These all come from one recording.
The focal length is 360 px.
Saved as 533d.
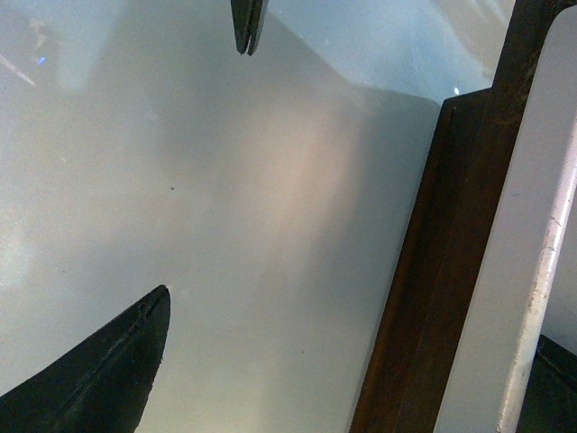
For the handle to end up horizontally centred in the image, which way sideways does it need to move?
left
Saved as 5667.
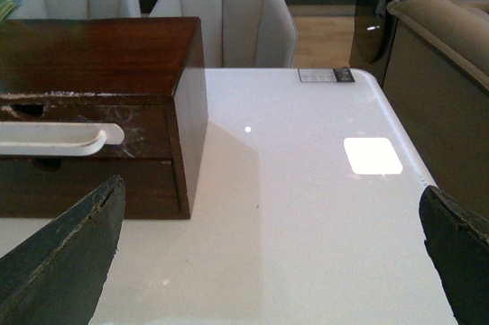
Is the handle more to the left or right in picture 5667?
left
